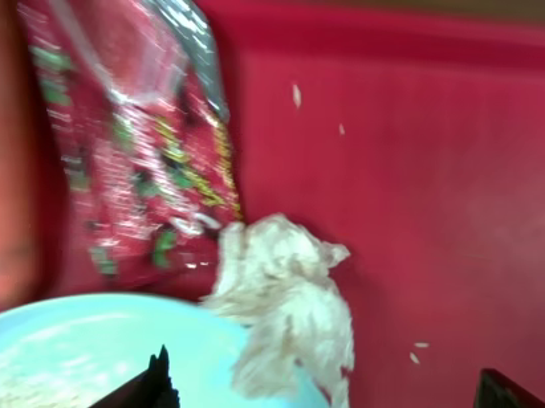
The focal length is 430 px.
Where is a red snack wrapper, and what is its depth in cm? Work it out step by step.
Position in the image: (134, 146)
Endpoints: (59, 150), (226, 106)
Size in the image = sqrt((226 - 59)^2 + (150 - 106)^2) = 173 px
Physical size: about 6.2 cm
Distance from the camera = focal length * physical size / size in the image = 430 * 6.2 / 173 = 15.4 cm
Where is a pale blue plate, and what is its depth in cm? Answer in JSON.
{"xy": [100, 334], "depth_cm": 16.7}
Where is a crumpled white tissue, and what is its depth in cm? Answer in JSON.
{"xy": [285, 311], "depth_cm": 15.8}
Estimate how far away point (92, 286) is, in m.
0.175
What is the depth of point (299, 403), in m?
0.185
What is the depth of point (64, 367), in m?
0.169
